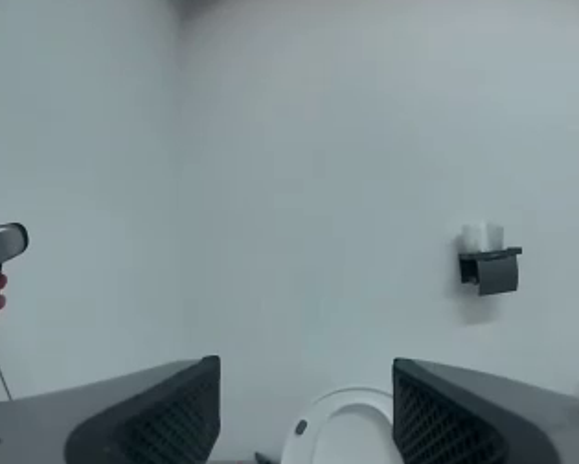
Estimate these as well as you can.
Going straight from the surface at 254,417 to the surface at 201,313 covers 480 millimetres.
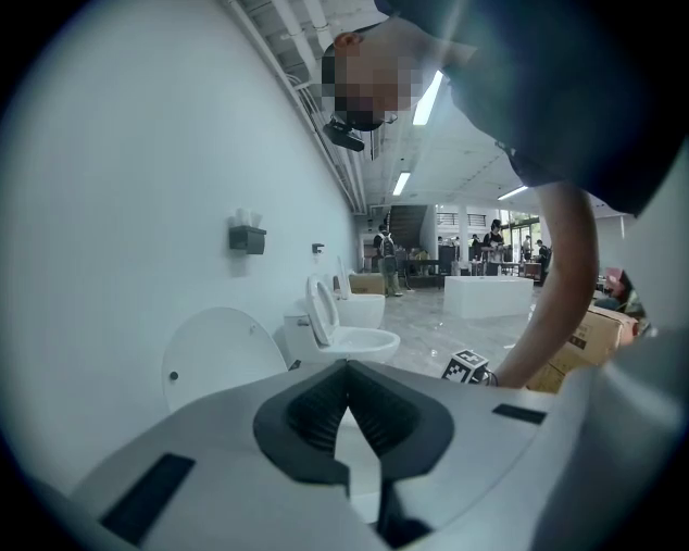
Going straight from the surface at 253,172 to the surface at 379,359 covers 1421 millimetres.
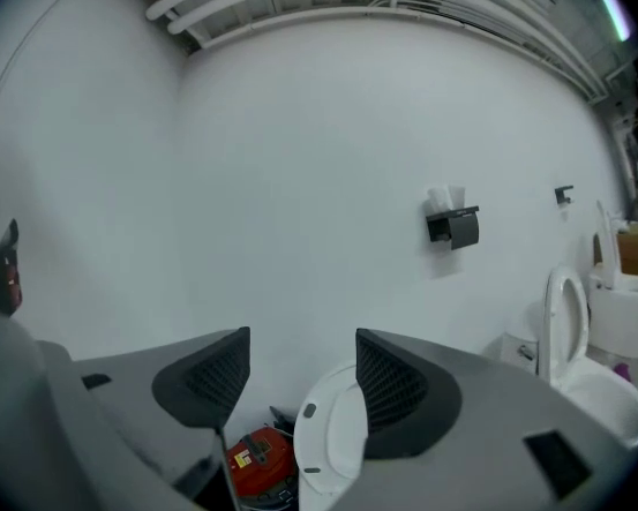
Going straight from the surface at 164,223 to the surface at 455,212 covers 1205 millimetres.
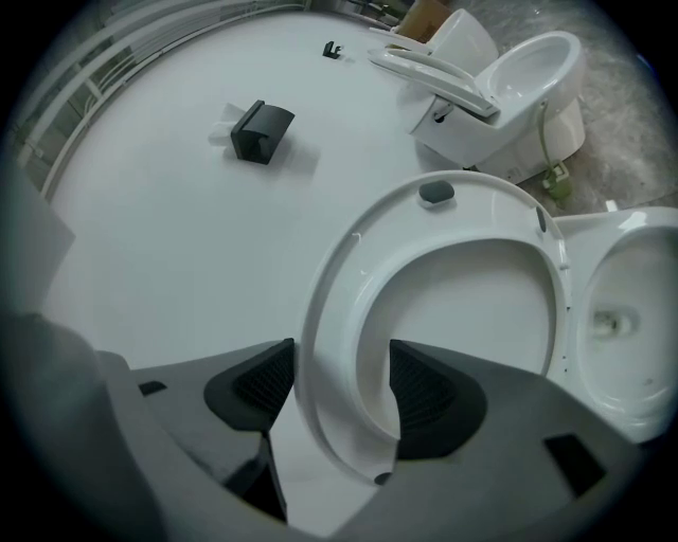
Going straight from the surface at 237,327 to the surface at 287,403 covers 252 millimetres.
